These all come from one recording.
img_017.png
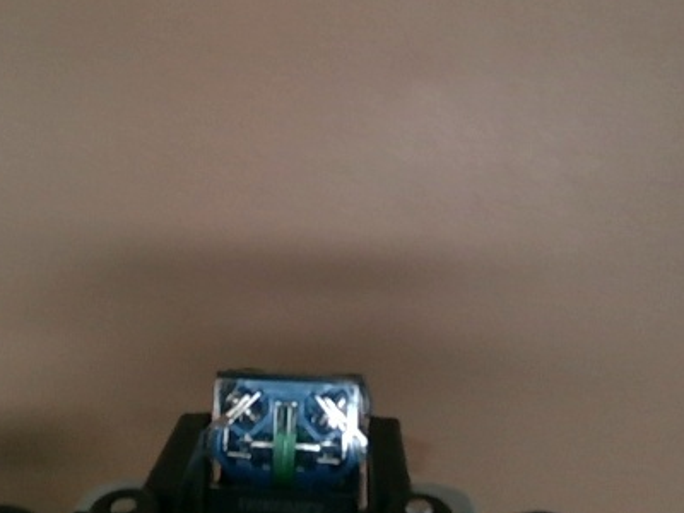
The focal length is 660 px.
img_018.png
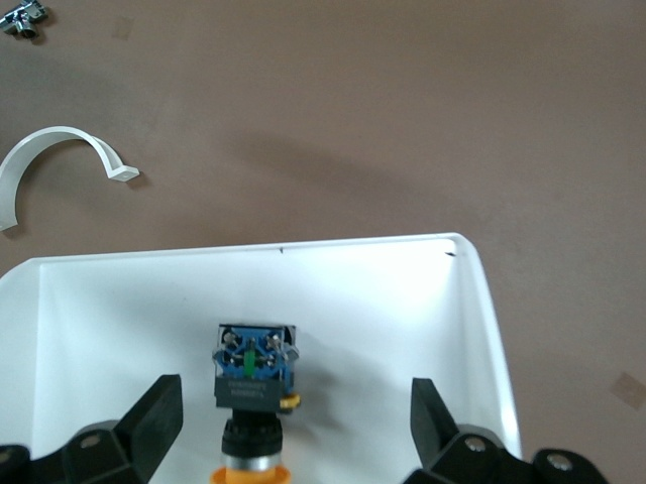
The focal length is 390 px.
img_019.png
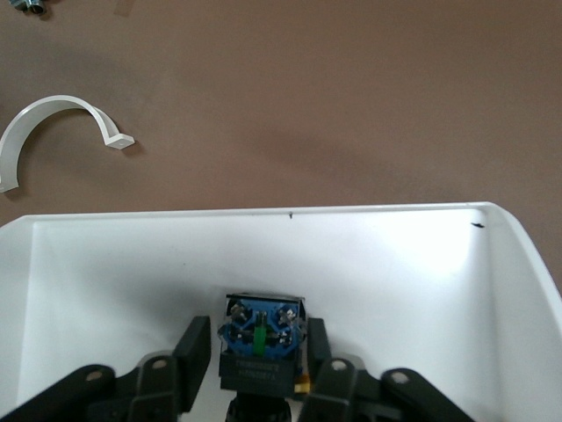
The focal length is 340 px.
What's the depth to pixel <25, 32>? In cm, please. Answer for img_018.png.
50.1 cm
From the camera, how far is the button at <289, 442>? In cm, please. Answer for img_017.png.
14.9 cm
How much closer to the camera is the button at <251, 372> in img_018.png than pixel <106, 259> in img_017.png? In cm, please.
28.4 cm
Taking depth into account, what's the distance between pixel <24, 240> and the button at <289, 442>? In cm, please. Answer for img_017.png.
39.6 cm
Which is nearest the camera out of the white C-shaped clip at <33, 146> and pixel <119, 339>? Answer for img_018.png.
pixel <119, 339>
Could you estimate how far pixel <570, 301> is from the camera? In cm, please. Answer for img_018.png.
39.0 cm
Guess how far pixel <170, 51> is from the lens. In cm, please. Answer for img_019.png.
44.0 cm
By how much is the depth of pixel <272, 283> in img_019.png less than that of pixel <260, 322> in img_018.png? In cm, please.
4.4 cm
